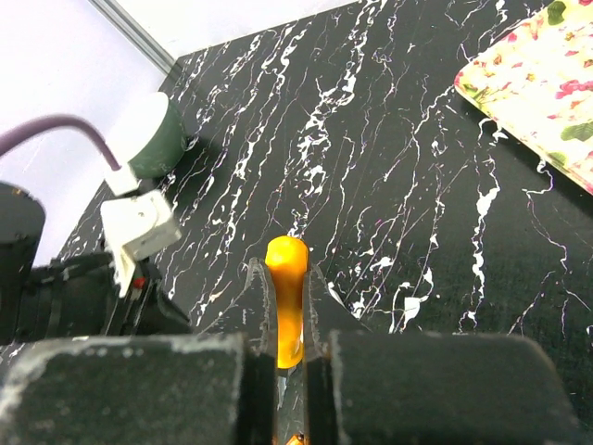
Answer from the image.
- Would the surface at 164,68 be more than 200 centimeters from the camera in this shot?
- No
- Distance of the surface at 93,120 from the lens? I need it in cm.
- 74.6 centimeters
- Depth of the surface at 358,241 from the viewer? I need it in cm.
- 35.4 centimeters
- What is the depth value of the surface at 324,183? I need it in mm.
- 413 millimeters
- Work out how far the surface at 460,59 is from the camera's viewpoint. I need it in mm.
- 395 millimeters
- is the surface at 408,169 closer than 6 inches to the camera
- No
